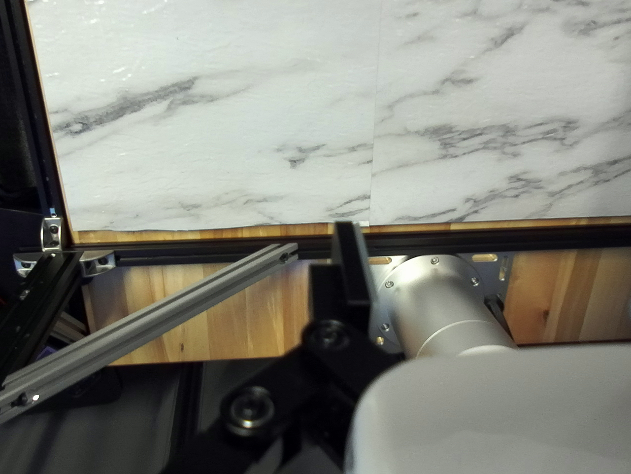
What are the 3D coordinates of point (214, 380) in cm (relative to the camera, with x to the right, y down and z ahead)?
(-21.1, 29.7, 107.3)

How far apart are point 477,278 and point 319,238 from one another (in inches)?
7.22

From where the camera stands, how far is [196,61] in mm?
462

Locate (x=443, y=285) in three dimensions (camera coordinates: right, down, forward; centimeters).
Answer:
(12.6, 4.8, 52.1)

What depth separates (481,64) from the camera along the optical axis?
496mm

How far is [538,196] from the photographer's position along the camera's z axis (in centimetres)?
56.5

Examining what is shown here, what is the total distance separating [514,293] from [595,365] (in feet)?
1.867

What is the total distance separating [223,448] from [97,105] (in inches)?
17.75

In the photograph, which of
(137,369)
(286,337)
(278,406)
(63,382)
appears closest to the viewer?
(278,406)

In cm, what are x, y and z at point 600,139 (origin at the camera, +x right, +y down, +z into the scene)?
(29.0, -9.9, 54.6)

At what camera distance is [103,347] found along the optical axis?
383mm

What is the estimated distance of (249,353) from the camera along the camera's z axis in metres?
0.611

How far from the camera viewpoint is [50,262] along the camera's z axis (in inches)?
19.47

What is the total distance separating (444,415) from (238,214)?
47.2 centimetres

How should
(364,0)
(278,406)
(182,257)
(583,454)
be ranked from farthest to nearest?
(182,257)
(364,0)
(278,406)
(583,454)

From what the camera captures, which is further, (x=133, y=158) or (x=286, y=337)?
(x=286, y=337)

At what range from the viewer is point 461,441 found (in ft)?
0.218

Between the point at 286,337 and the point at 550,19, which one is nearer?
the point at 550,19

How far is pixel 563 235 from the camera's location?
22.91 inches

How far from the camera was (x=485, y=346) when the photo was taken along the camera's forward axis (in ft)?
1.423

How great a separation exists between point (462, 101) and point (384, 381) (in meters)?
0.476

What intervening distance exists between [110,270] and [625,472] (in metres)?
0.519

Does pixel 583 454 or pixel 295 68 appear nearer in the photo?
pixel 583 454
